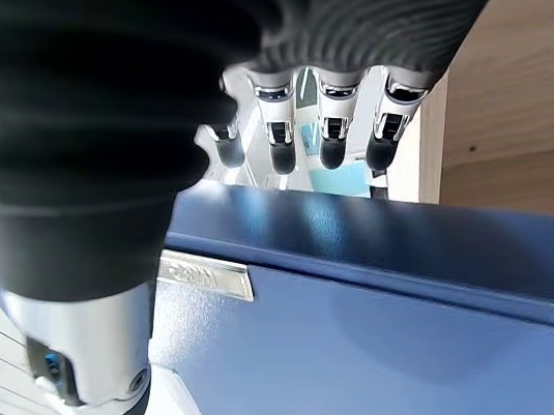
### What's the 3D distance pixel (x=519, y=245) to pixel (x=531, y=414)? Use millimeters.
Approximately 71 mm

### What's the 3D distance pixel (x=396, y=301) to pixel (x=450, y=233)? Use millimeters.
Approximately 28 mm

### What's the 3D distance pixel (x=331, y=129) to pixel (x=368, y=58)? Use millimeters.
Approximately 89 mm

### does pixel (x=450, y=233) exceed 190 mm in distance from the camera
No

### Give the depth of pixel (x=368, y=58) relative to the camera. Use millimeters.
Approximately 96 mm

